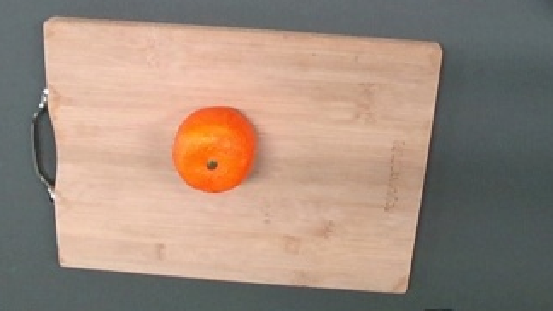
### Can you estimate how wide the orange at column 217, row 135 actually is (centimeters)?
6.5 cm or so.

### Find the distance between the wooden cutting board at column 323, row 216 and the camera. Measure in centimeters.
That's 59.5 cm.

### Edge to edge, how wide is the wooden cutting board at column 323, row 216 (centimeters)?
Close to 32.7 cm.

